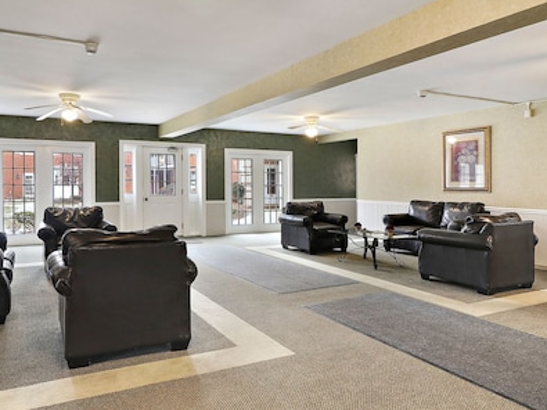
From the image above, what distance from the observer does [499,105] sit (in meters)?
6.97

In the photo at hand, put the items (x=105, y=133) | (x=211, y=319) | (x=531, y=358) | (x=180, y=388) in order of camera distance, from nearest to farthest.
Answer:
(x=180, y=388), (x=531, y=358), (x=211, y=319), (x=105, y=133)

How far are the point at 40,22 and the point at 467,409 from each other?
387 centimetres

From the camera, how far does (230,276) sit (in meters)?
5.52

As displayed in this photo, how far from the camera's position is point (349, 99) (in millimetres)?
6253

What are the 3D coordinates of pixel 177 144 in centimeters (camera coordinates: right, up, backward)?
(-214, 134, -915)

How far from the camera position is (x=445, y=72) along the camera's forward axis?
4.83m

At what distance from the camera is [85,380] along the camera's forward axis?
8.49 ft

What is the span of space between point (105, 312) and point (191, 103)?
4273 mm

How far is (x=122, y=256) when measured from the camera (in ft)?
9.37

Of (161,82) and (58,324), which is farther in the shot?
(161,82)

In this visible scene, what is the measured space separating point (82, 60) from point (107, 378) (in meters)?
3.11

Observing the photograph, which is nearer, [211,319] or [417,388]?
[417,388]

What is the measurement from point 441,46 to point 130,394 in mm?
3064

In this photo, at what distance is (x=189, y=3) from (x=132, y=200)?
6492mm

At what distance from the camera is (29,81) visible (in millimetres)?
4883

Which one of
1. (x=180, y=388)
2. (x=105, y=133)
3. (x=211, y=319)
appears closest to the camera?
(x=180, y=388)

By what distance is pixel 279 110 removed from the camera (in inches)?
278

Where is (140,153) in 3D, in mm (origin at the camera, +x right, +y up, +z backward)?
(-2844, 1110, -8731)

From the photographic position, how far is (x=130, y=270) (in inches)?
114

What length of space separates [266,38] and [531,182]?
517cm

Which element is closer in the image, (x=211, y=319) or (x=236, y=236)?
(x=211, y=319)

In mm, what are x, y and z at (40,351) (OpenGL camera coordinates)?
(-1691, -1056, -2978)
